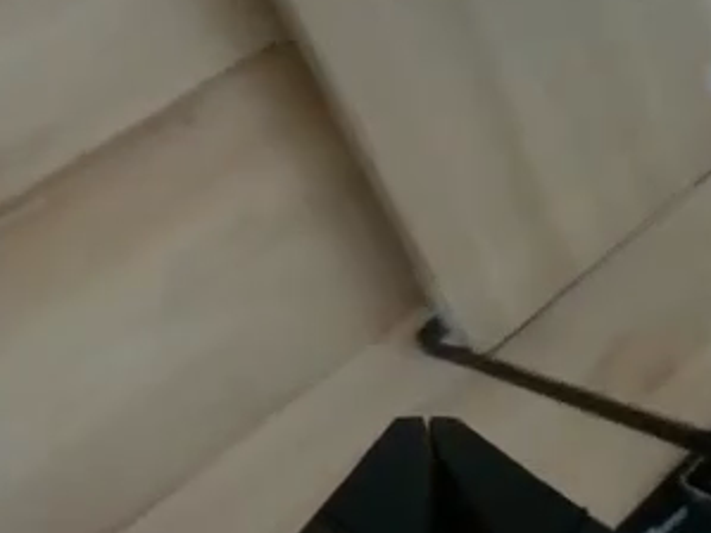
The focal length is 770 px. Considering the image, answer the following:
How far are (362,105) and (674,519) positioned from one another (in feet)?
1.068

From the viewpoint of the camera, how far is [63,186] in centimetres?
30.4

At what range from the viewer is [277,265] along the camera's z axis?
1.144 ft

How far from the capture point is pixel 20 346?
302 mm

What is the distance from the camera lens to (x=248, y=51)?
332 millimetres

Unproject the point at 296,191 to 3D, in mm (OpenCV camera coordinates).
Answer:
(-27, -33, 349)

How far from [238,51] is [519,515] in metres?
0.290

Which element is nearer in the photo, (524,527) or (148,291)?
(524,527)

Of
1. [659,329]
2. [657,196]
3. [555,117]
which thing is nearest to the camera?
[555,117]

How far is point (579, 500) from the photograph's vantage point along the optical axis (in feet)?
1.499

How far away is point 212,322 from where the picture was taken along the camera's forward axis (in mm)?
338

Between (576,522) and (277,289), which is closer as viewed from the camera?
(576,522)

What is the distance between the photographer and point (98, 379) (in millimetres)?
318

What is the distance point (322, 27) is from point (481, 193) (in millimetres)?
99

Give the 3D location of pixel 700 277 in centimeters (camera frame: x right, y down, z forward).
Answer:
(21.5, 0.7, 48.0)

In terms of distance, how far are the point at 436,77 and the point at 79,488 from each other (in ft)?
0.748

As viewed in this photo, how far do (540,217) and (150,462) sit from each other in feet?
0.681

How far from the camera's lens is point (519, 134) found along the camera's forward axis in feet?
1.141

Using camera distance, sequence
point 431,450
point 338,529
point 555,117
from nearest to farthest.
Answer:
point 338,529
point 431,450
point 555,117

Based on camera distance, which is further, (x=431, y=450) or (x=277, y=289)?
(x=277, y=289)

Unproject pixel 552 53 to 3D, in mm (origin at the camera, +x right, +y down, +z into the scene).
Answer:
(88, -95, 351)

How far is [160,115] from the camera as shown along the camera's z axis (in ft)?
1.045

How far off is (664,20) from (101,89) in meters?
0.265
